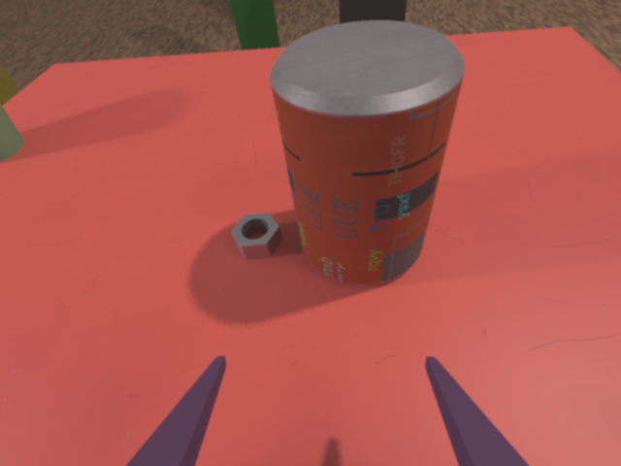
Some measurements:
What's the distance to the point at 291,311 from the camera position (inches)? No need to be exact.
Approximately 7 inches
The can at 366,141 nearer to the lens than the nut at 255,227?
Yes
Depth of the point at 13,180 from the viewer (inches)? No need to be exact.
Approximately 12 inches
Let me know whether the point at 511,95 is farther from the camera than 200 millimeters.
Yes
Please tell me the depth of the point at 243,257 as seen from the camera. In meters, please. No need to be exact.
Approximately 0.21 meters
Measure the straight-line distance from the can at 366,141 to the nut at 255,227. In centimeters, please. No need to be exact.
Approximately 12 centimeters
